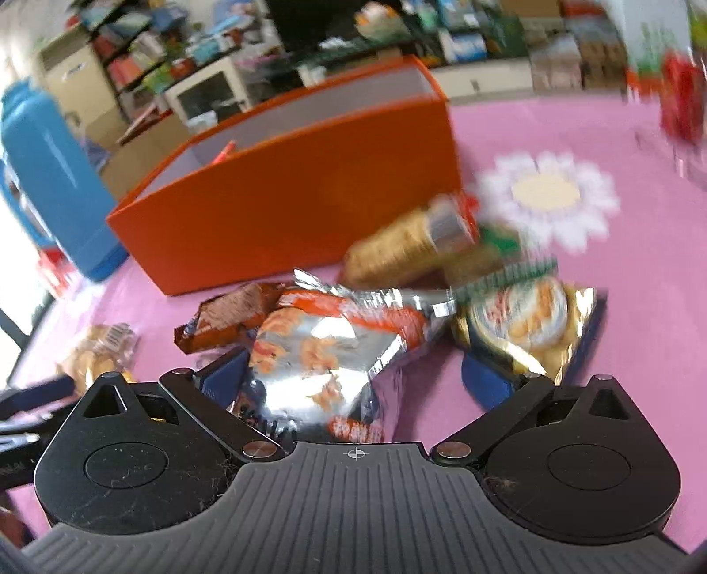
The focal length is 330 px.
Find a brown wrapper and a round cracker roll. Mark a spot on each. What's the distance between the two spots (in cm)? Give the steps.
Brown wrapper: pixel (230, 316), depth ≈ 17.3 cm
Round cracker roll: pixel (407, 247), depth ≈ 16.6 cm
Gap across the image ≈ 10.3 cm
Depth gap = 17.3 - 16.6 = 0.7 cm
Straight-line distance = √(gap across the image² + depth gap²) = √(10.3² + 0.7²) = 10.3 cm
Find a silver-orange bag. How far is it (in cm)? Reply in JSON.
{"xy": [336, 353], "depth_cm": 12.9}
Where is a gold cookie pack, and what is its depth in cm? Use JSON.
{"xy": [530, 318], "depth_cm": 13.9}
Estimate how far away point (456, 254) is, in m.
0.157
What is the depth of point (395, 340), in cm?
13.3
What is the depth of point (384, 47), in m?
1.236
